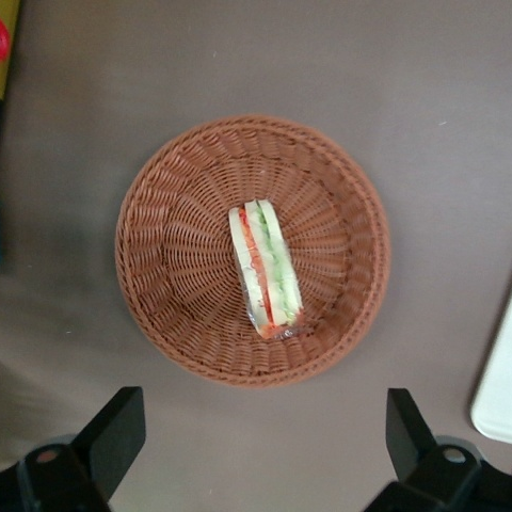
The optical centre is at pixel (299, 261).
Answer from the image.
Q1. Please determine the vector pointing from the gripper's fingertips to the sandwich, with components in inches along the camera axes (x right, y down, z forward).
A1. [-0.9, -2.0, 9.9]

